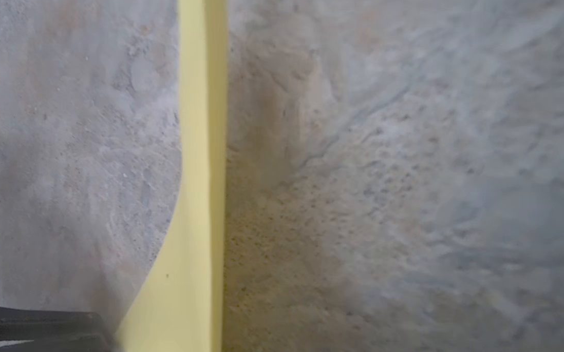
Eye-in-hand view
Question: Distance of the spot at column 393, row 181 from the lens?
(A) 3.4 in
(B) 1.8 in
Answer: A

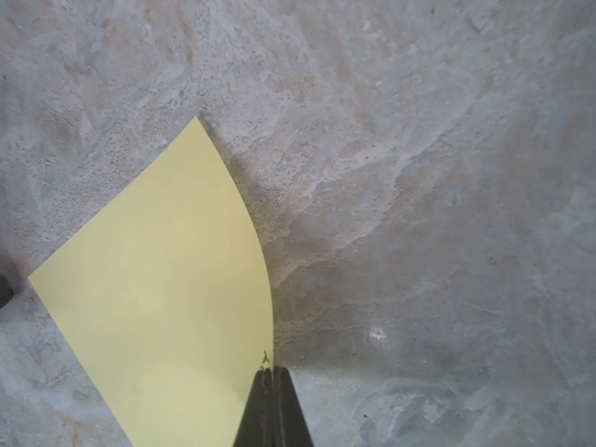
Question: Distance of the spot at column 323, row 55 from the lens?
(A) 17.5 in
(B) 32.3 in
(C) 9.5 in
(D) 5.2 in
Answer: D

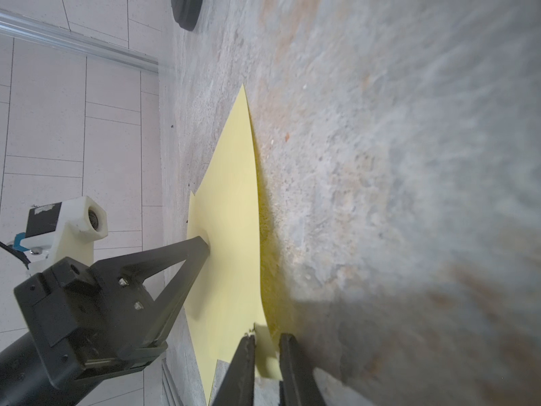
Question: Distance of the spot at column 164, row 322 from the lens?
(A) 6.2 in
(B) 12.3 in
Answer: A

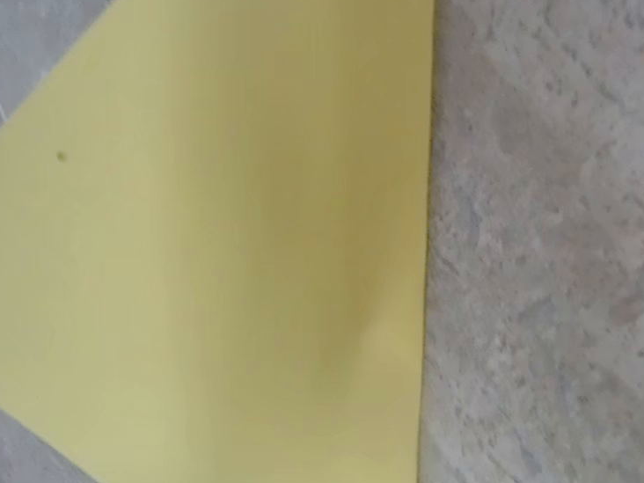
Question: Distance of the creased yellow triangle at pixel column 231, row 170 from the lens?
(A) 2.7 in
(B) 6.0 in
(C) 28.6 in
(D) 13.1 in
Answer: B

